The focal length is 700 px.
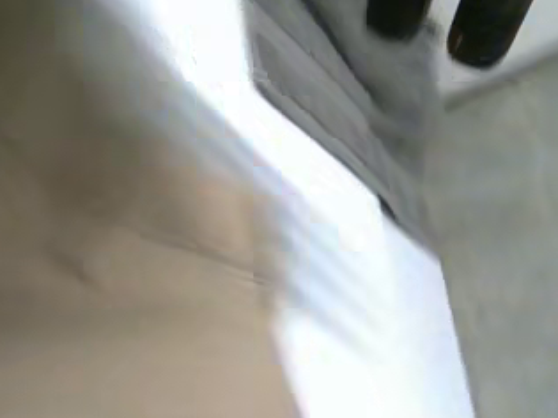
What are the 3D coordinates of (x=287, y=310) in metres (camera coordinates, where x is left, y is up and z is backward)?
(-0.004, -0.058, -0.403)

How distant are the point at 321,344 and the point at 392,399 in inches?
4.15

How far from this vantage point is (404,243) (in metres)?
0.689

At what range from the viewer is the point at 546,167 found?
789 millimetres

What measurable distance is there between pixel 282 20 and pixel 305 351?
0.970 feet

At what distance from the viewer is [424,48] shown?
82.7 cm

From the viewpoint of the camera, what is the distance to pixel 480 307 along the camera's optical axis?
0.743 m

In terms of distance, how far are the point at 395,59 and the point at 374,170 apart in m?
0.155

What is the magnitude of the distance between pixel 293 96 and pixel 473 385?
351mm

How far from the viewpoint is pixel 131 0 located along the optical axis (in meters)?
0.376

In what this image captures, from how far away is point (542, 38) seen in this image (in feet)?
2.758

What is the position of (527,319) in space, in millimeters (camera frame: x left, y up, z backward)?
(-239, -108, -712)

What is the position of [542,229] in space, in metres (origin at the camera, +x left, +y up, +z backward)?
(-0.268, -0.021, -0.753)

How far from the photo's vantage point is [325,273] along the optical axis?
477mm

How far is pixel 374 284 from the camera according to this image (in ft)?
1.844

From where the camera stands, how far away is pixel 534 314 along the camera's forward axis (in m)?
0.710

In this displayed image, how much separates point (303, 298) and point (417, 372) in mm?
192
